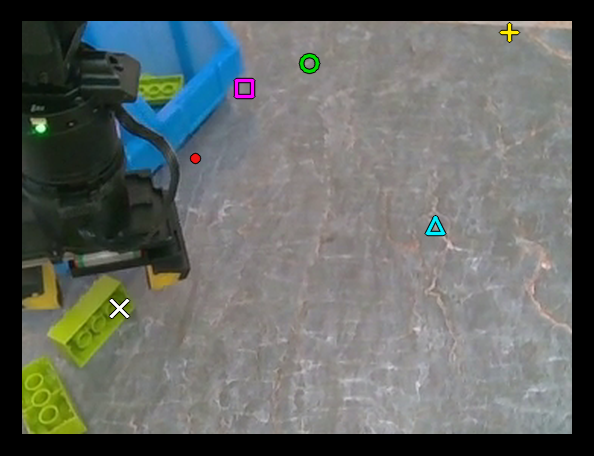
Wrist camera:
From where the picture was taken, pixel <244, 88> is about 0.670 m away.
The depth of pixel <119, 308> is 0.445 m.
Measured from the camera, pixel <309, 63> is 0.691 m away.
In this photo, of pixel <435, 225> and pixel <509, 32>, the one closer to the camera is pixel <435, 225>.
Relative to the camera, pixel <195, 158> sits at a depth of 0.588 m.
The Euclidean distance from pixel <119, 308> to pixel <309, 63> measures 0.377 m.
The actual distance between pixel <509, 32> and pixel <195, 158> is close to 0.359 m.
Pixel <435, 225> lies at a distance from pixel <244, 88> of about 0.292 m.
